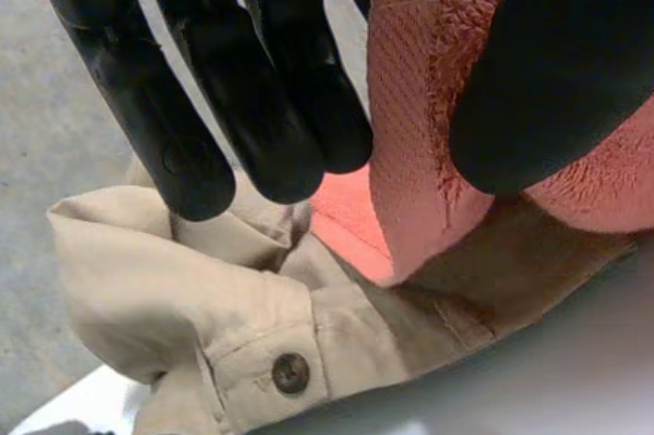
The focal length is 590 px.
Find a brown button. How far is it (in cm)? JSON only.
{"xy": [290, 368], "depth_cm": 26.2}
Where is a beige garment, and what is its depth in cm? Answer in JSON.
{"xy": [192, 308], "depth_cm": 29.7}
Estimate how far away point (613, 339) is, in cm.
24.2
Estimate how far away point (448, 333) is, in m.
0.27
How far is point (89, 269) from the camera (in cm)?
35.4
